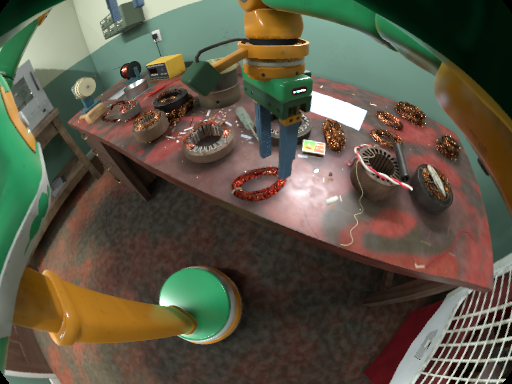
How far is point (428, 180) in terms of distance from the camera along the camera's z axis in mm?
274

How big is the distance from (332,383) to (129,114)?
1554mm

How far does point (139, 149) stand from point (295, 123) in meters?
0.478

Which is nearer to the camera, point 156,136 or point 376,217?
point 376,217

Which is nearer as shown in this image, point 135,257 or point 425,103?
point 425,103

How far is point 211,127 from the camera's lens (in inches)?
17.08

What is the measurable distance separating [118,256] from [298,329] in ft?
4.075

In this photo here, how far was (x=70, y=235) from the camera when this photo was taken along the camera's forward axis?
3.678 feet

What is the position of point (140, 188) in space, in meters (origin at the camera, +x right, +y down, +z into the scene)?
(-0.826, -0.025, 1.173)

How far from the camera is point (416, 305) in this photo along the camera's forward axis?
2.316 ft

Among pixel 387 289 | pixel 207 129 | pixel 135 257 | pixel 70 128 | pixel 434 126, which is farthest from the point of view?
pixel 70 128

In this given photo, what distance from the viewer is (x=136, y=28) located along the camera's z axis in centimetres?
77.8

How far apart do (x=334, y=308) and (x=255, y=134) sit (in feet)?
3.088

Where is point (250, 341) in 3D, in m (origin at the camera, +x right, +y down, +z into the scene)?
(-0.028, 0.757, 0.744)

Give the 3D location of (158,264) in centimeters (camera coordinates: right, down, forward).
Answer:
(-60.7, 45.1, 100.4)

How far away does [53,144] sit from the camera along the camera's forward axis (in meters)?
1.170

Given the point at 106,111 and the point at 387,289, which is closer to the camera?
the point at 387,289

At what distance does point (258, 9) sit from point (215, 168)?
1.065 feet

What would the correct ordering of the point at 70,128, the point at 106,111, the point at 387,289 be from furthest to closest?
1. the point at 70,128
2. the point at 106,111
3. the point at 387,289

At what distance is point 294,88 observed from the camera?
5.89 inches

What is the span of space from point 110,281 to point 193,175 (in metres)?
1.205

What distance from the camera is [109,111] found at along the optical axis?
687 millimetres

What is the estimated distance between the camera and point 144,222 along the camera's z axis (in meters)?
1.182
